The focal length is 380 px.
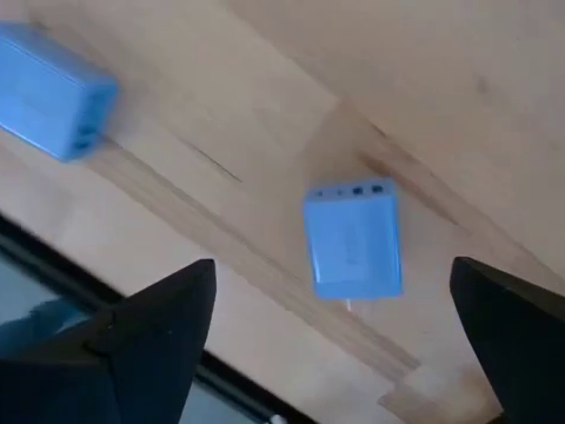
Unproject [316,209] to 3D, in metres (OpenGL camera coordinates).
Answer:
(0.016, 0.001, -0.182)

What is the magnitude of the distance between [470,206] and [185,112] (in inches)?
6.18

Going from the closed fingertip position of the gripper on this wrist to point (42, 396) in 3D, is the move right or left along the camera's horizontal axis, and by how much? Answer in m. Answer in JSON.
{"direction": "left", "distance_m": 0.045}

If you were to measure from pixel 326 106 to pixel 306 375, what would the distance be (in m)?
0.180

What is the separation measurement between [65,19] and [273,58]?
108mm

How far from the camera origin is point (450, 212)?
19.8cm

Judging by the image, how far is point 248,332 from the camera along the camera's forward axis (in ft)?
0.841

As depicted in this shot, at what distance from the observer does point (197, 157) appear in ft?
0.696

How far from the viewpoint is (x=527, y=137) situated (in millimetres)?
176

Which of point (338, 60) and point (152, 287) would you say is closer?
point (152, 287)

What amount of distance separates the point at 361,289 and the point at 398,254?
0.026m

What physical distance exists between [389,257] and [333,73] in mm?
92

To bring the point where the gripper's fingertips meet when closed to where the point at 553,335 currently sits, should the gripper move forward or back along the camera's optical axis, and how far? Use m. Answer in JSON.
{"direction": "back", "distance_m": 0.041}

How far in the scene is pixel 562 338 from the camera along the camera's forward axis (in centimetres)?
6.5

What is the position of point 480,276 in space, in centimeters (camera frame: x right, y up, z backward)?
(4.8, -1.5, -8.9)

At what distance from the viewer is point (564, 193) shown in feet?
0.600

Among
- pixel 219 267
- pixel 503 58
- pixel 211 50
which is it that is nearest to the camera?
pixel 503 58

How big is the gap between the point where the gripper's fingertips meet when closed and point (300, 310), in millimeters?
140

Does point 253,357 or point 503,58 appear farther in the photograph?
point 253,357

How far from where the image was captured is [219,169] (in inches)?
8.38

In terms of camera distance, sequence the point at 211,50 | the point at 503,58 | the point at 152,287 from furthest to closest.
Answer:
1. the point at 211,50
2. the point at 503,58
3. the point at 152,287

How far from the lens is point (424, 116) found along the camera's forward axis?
7.13 inches

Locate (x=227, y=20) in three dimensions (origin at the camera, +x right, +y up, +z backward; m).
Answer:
(-0.026, 0.091, -0.181)

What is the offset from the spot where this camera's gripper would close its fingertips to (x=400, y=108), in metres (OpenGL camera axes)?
(0.041, 0.068, -0.073)

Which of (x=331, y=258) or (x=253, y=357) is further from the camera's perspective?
(x=253, y=357)

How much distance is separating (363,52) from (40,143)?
16.3 centimetres

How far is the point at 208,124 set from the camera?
8.01 inches
